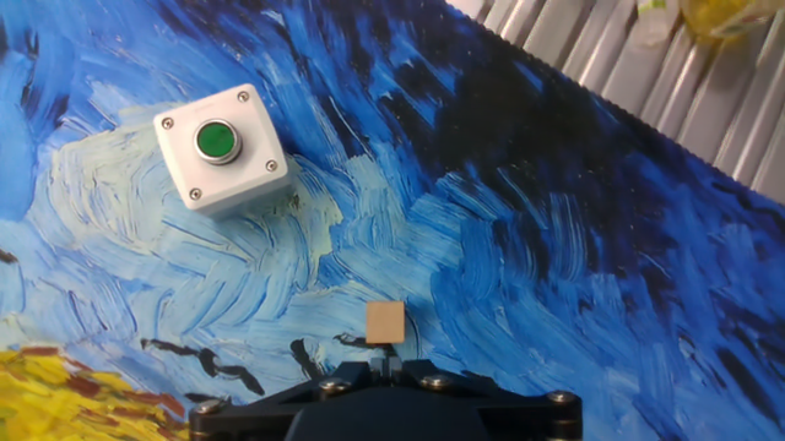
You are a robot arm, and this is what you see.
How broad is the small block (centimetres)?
2.7 cm
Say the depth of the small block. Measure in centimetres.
41.0 cm
